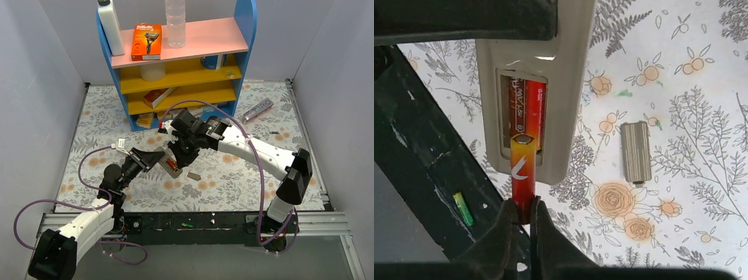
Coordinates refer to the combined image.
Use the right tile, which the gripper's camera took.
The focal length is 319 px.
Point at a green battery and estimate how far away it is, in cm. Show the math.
Pixel: (461, 209)
Edges: (456, 193), (471, 226)
Size in pixels = sqrt((471 - 456)^2 + (226 - 193)^2) = 36 px
Real size ≈ 4.5 cm
Distance = focal length * real size / size in pixels = 319 * 4.5 / 36 = 39.9 cm
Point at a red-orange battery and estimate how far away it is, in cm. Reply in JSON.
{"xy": [522, 170], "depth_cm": 12.9}
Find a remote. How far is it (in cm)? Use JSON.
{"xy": [538, 58], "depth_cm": 12.7}
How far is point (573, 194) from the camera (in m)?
0.336
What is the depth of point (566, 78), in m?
0.131
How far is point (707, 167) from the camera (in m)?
0.289
